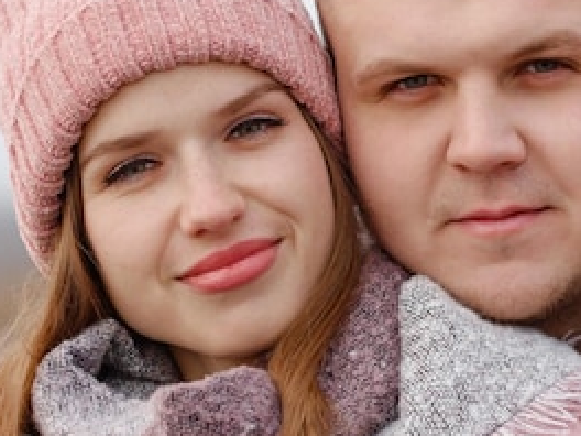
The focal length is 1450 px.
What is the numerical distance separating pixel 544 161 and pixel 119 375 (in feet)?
2.81

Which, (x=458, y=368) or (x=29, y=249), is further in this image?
(x=29, y=249)

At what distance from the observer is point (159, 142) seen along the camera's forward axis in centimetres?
249

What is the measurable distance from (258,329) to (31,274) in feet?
2.23

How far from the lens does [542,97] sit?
101 inches

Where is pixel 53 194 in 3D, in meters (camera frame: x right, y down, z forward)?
(-0.42, -0.04, 2.66)

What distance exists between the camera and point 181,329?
2.54 meters

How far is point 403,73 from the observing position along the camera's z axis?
2.57m

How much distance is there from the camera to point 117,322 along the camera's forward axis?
2.68 meters

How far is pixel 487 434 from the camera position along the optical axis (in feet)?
7.21

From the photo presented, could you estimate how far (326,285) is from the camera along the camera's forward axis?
8.20 ft

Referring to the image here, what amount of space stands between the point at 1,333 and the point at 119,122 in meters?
0.65

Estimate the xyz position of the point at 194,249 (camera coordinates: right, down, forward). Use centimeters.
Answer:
(-16, 5, 247)

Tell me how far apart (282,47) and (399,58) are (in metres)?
0.21

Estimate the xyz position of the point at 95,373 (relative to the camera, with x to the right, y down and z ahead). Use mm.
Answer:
(-341, 274, 2622)

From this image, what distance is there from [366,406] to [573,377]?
0.33m

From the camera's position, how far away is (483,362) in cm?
230

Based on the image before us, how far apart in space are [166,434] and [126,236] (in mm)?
393

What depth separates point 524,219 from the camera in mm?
2565
